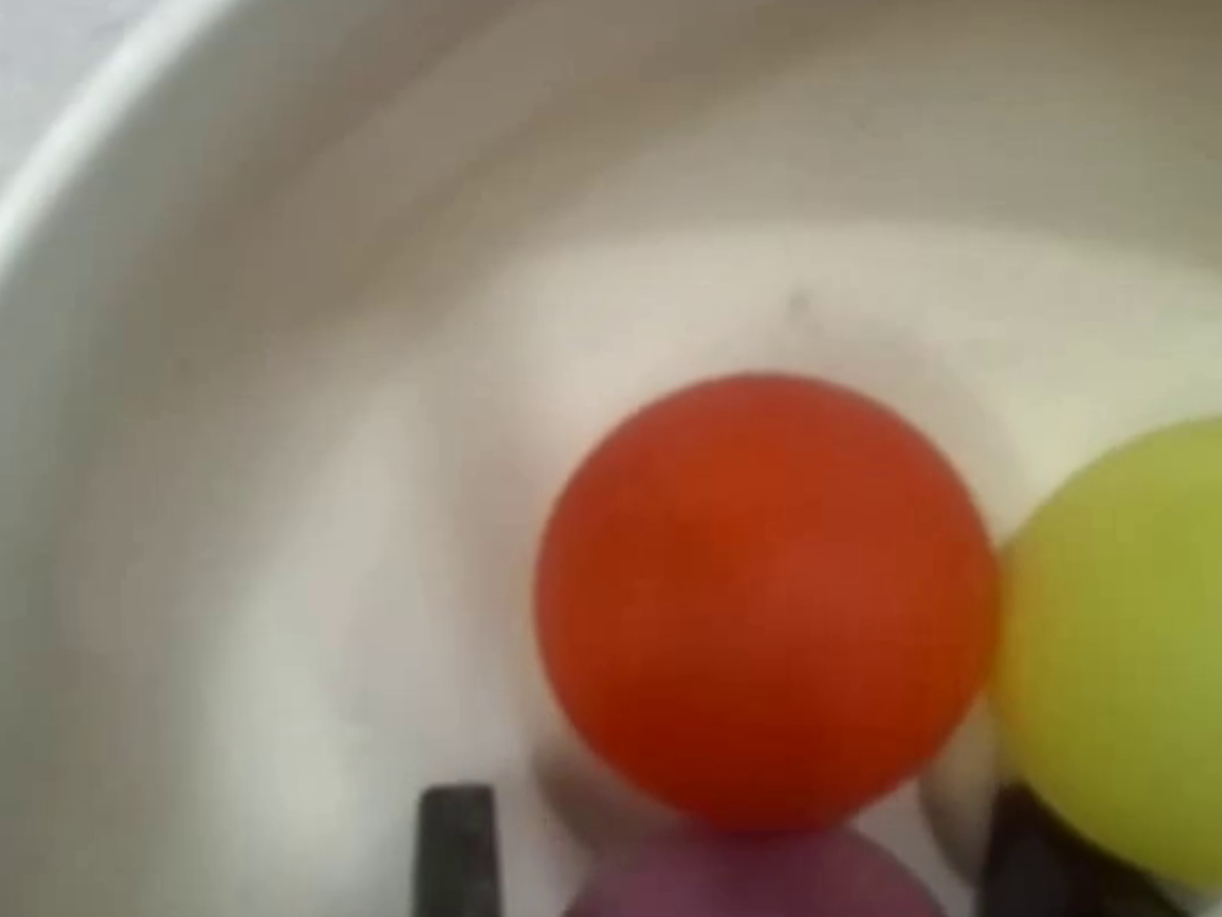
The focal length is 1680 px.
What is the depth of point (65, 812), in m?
0.155
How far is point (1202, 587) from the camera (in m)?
0.139
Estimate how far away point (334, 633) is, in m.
0.167
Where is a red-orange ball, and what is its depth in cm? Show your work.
Pixel: (770, 564)
Edges: (605, 439), (927, 761)
Span in the image = sqrt((927 - 605)**2 + (761 - 439)**2) = 455 px
Real span ~ 4.2 cm
Distance = focal length * real span / span in the image = 1680 * 4.2 / 455 = 15.5 cm
